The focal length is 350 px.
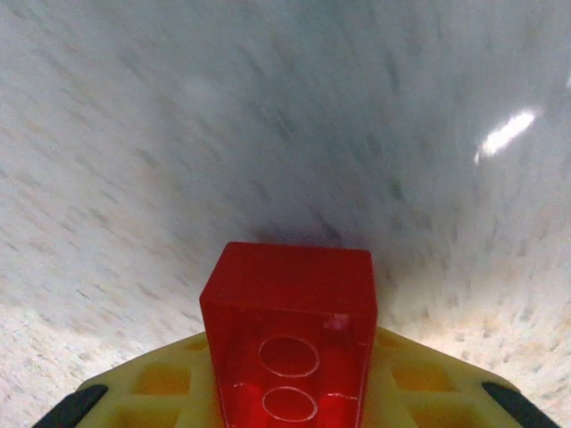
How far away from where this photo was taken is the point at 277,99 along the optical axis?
72 mm

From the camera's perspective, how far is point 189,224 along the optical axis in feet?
0.302

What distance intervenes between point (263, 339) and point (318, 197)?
0.034 m

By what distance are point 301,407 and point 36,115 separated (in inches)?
3.61

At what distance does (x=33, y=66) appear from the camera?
7.8cm

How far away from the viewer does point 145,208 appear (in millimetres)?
92

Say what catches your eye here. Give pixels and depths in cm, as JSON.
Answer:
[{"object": "red lego", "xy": [287, 321], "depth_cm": 6.1}]

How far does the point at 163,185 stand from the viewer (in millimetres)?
88

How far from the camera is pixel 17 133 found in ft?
0.289

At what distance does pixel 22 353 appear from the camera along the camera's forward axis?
14.1 cm

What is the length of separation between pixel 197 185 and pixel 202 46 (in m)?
0.031

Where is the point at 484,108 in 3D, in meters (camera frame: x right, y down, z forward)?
(0.037, -0.021, 0.065)

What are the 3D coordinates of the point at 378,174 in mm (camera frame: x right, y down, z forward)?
(20, -9, 76)

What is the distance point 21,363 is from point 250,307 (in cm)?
14.2

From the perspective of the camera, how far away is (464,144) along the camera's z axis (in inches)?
2.72
